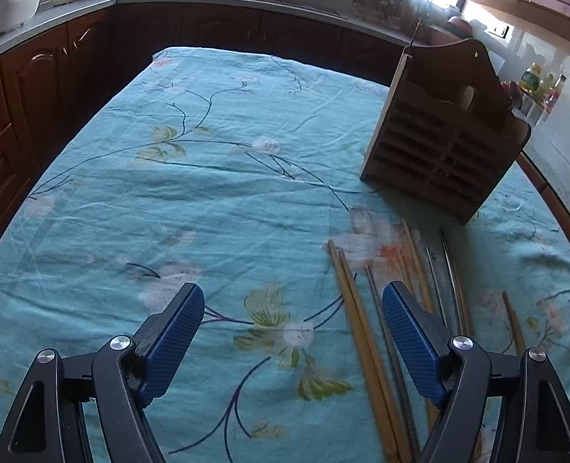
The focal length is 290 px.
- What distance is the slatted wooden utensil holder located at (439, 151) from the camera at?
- 0.240 m
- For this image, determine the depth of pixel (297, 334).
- 0.173 m
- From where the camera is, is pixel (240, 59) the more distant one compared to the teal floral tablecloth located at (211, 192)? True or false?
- true
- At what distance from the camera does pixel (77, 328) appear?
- 0.136 m
